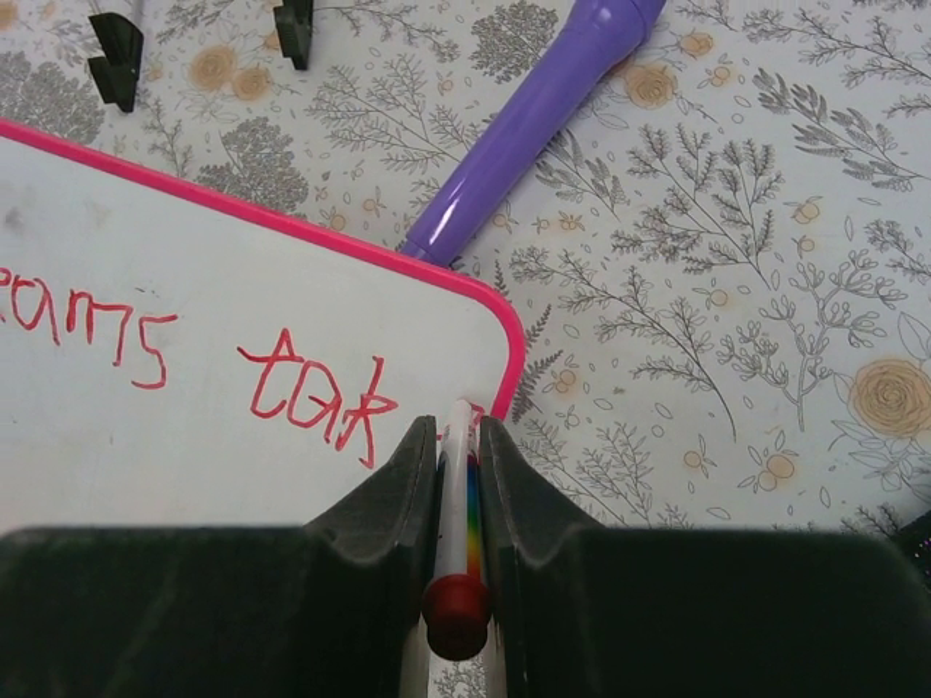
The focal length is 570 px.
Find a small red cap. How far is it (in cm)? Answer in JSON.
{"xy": [457, 604], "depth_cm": 8.0}
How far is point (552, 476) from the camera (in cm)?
31.2
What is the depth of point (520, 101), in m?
0.328
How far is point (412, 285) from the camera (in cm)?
20.0
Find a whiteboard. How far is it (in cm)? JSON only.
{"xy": [153, 407], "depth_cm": 23.8}
